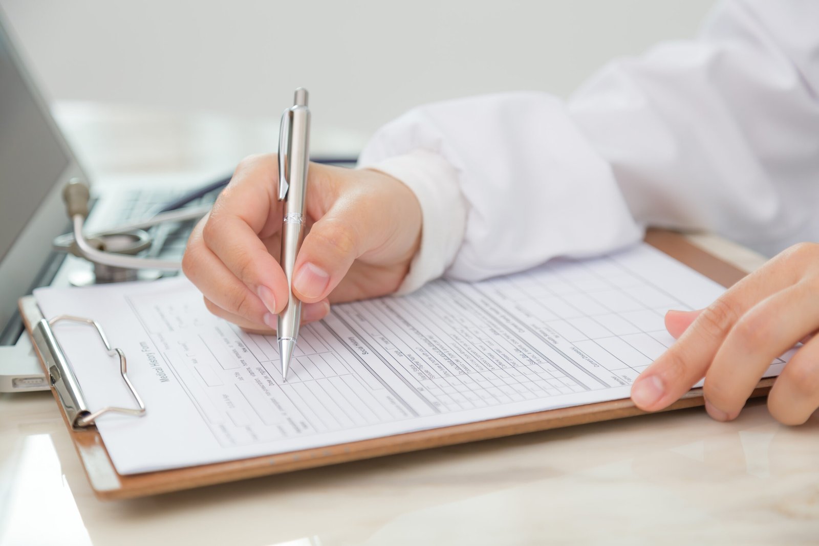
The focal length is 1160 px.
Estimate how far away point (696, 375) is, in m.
0.49
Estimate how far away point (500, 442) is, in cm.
47.2
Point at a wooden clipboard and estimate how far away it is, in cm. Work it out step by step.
Pixel: (369, 448)
Opposite edges: (88, 476), (771, 379)
Apparent size = sqrt((771 - 88)^2 + (476 - 379)^2) = 690 px
Real size ≈ 26.7 cm
Depth = focal length * real size / apparent size = 1160 * 26.7 / 690 = 44.9 cm
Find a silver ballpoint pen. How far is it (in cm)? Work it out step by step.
Pixel: (293, 213)
Opposite edges: (286, 380), (296, 90)
Apparent size = sqrt((296 - 286)^2 + (380 - 90)^2) = 290 px
Real size ≈ 13.5 cm
Depth = focal length * real size / apparent size = 1160 * 13.5 / 290 = 54.0 cm
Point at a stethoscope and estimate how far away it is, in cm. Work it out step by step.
Pixel: (133, 234)
Opposite edges: (55, 249), (354, 160)
Apparent size = sqrt((354 - 55)^2 + (249 - 160)^2) = 312 px
Real size ≈ 16.7 cm
Depth = focal length * real size / apparent size = 1160 * 16.7 / 312 = 62.1 cm
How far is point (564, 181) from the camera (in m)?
0.66
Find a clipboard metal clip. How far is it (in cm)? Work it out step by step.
Pixel: (70, 380)
Opposite edges: (39, 321), (108, 413)
Apparent size = sqrt((108 - 39)^2 + (413 - 321)^2) = 115 px
Real size ≈ 4.8 cm
Depth = focal length * real size / apparent size = 1160 * 4.8 / 115 = 48.4 cm
